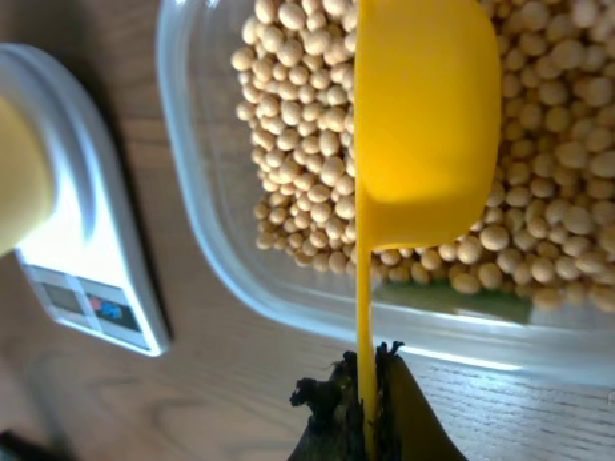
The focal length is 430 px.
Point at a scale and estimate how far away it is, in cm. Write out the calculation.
Pixel: (79, 253)
Edges: (6, 44), (119, 345)
Size in the image = sqrt((119 - 6)**2 + (345 - 44)**2) = 322 px
Actual size ~ 22.0 cm
Depth = focal length * actual size / size in the image = 430 * 22.0 / 322 = 29.4 cm
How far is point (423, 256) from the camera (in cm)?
13.3
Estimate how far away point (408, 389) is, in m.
0.076
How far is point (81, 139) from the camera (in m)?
0.258
